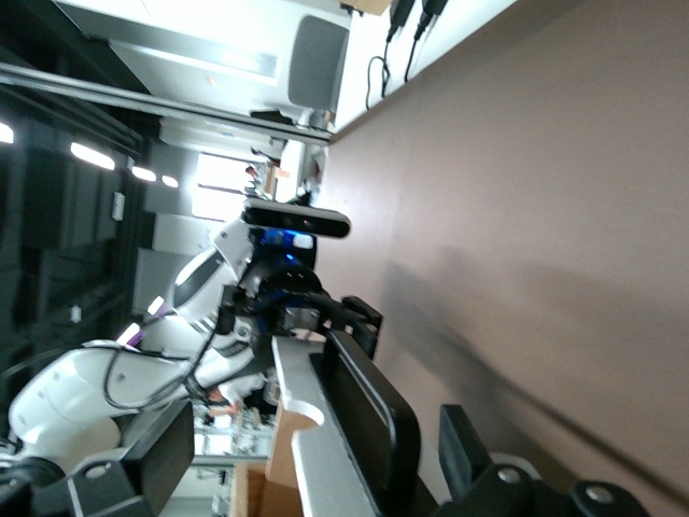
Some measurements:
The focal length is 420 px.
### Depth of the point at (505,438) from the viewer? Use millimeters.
approximately 332 millimeters

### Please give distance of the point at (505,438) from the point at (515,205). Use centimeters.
approximately 19.5 centimeters

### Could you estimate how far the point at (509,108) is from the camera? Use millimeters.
approximately 391 millimeters

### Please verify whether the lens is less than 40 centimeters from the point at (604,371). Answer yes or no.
yes

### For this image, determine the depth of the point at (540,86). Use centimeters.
approximately 34.9 centimeters

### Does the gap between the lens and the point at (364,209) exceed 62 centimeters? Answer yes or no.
yes

